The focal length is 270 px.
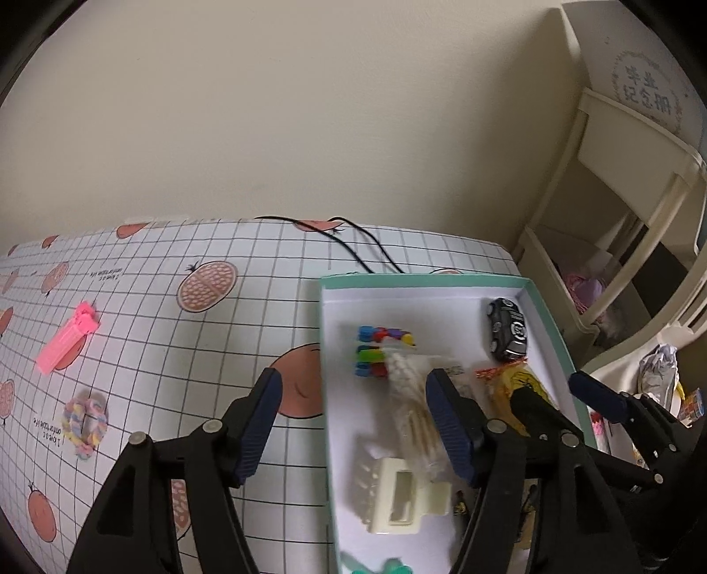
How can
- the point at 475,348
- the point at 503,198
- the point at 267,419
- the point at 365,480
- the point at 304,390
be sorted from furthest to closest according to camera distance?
the point at 503,198
the point at 475,348
the point at 304,390
the point at 365,480
the point at 267,419

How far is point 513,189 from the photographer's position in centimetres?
34.4

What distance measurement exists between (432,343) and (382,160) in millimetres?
250

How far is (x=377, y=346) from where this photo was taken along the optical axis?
19.3cm

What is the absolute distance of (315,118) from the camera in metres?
0.279

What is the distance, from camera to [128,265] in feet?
0.822

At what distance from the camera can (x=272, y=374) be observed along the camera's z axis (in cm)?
10.7

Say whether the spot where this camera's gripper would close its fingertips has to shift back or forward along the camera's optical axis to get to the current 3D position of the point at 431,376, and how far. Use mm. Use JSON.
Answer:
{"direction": "back", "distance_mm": 20}

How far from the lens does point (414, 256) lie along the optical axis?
30.2cm

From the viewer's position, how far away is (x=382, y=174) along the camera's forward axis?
34.3 cm

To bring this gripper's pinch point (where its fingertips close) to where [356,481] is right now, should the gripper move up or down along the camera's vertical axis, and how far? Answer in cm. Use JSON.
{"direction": "down", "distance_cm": 8.5}

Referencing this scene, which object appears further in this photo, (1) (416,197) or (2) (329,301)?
(1) (416,197)

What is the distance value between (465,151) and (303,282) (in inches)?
11.10

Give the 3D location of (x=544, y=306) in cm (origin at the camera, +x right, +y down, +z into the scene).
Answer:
(20.0, 0.3, 23.3)

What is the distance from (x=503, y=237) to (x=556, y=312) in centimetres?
17.4

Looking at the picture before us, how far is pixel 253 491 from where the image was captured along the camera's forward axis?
14.4 centimetres

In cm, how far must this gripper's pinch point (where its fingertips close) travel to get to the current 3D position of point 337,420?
7.1

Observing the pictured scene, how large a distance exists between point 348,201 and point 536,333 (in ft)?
0.998

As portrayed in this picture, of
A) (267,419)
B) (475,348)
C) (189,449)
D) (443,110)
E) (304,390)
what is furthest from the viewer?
(443,110)

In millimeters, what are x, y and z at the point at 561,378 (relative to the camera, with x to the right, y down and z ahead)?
(204, 73, 199)

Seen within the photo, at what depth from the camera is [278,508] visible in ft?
0.456

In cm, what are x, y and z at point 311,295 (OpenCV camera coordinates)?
(-3.8, -0.8, 25.3)

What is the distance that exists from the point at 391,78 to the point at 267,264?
26.5cm

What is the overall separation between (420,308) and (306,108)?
272 millimetres

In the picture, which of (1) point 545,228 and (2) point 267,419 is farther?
(1) point 545,228

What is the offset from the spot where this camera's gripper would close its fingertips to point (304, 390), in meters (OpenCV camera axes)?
(-0.036, 0.031, 0.066)
